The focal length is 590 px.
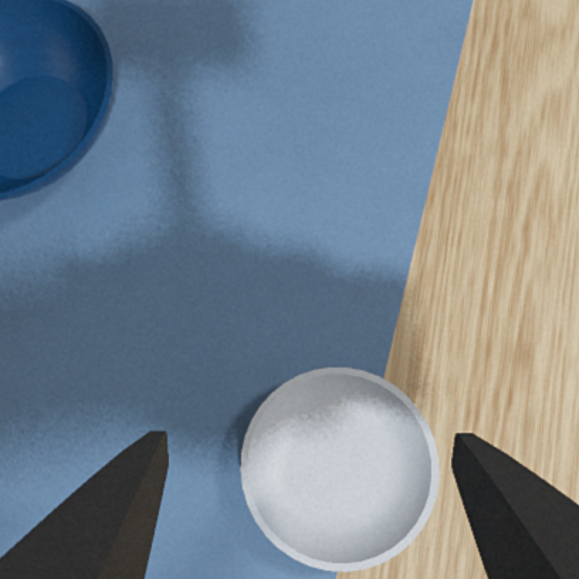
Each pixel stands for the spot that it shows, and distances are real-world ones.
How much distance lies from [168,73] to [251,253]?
0.406 ft

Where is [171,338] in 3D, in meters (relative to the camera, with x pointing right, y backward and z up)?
(-0.059, -0.291, -0.025)

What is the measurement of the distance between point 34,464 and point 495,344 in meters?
0.228

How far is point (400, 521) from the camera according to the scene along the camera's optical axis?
0.800ft

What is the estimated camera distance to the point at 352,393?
0.868 feet

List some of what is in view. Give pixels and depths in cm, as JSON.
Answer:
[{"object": "bowl", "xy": [339, 469], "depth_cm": 25.9}]

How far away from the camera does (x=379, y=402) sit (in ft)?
0.857

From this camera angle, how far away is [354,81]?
1.059ft

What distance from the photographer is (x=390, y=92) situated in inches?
12.52

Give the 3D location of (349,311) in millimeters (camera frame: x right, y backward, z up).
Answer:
(29, -284, -11)

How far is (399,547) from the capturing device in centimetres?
23.6

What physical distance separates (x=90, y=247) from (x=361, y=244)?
0.471 feet

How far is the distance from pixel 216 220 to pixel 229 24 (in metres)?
0.123

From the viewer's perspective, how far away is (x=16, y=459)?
282mm

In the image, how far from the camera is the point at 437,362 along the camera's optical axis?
272 mm
